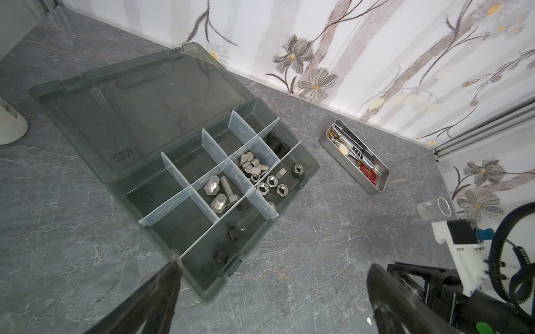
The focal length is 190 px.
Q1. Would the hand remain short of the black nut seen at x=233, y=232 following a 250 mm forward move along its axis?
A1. No

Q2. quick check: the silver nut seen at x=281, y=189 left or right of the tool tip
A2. Right

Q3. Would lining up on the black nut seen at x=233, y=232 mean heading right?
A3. No

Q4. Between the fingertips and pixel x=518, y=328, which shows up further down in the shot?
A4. Pixel x=518, y=328

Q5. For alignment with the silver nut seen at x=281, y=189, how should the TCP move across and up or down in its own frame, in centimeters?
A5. Right: 2.1 cm, then down: 12.9 cm

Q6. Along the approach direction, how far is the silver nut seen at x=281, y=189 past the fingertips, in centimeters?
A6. About 26.4 cm

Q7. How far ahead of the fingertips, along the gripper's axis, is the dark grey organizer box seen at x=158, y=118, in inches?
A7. About 11.3 in

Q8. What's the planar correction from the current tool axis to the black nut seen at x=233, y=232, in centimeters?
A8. Left: 6.3 cm, then down: 14.1 cm

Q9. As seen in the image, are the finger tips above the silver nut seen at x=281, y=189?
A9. No

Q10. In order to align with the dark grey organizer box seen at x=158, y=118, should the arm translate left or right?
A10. Left

